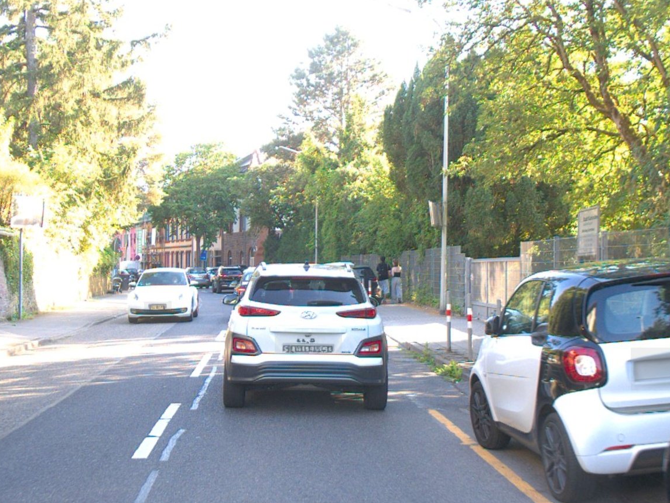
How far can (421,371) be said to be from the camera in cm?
1466

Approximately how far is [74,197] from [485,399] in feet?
92.9

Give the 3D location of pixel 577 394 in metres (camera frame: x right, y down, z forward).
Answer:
(1.62, 0.91, 6.37)

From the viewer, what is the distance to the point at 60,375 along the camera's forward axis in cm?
1389

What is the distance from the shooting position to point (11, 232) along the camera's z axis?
83.3 ft

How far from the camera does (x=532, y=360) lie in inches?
279

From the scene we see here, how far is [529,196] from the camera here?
27.6 m

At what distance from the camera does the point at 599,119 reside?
1889 centimetres

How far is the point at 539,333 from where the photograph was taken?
7019 millimetres

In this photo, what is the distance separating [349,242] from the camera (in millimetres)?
49521

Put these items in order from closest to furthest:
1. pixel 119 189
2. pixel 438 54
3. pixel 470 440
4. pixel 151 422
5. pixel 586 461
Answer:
1. pixel 586 461
2. pixel 470 440
3. pixel 151 422
4. pixel 438 54
5. pixel 119 189

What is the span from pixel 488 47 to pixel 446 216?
31.3 feet

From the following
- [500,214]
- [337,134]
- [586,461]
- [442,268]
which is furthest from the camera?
[337,134]

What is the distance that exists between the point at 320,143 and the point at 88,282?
18088mm

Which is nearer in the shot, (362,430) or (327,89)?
(362,430)

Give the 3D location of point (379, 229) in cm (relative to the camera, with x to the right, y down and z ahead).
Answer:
(194, -92, 4129)

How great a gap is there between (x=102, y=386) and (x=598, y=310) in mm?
7835

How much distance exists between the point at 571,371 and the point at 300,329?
3797 mm

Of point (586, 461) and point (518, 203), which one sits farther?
point (518, 203)

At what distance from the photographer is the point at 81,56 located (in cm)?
3591

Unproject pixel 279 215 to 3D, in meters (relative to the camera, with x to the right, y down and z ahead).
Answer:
(-4.39, -2.69, 74.76)

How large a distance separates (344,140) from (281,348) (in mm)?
43951

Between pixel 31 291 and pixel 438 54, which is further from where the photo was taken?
pixel 31 291
